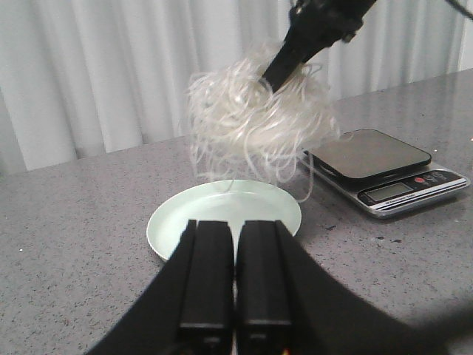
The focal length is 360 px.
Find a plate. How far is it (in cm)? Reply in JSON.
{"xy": [233, 201], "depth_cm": 49.4}
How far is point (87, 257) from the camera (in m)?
0.424
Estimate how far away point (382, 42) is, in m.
0.906
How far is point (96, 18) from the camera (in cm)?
64.6
